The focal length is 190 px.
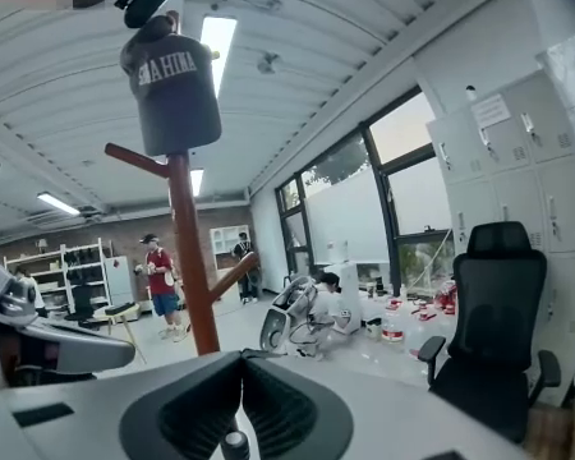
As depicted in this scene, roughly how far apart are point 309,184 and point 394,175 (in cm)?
170.3

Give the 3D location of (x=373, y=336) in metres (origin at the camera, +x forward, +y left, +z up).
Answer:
(2.000, -1.042, -1.179)

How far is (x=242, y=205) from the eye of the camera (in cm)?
536.2

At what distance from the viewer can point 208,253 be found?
465.6 centimetres

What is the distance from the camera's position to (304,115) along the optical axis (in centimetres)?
266.3

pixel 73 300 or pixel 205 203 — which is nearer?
pixel 73 300

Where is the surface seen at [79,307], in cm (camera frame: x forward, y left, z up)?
(230.9, 422.5, -152.2)

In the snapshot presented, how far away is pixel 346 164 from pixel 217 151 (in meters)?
2.081

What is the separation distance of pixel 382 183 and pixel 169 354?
11.646 feet

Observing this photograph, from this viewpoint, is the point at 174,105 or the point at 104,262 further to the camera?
the point at 104,262

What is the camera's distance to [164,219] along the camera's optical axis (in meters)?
4.246

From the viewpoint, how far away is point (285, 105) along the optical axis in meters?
2.360

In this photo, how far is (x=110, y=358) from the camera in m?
0.085

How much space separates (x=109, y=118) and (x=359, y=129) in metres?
3.106

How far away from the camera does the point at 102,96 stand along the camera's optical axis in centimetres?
115.9

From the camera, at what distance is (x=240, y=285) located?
4509 millimetres

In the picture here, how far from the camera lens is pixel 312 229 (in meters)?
3.810

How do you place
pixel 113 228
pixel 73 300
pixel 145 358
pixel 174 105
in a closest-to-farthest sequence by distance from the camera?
pixel 174 105 → pixel 145 358 → pixel 73 300 → pixel 113 228

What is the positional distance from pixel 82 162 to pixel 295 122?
10.848ft

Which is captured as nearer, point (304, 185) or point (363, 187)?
point (363, 187)

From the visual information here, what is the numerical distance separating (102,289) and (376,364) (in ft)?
16.617

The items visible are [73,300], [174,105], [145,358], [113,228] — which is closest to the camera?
[174,105]

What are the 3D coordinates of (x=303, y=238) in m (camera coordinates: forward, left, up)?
(4.132, -0.341, -0.172)
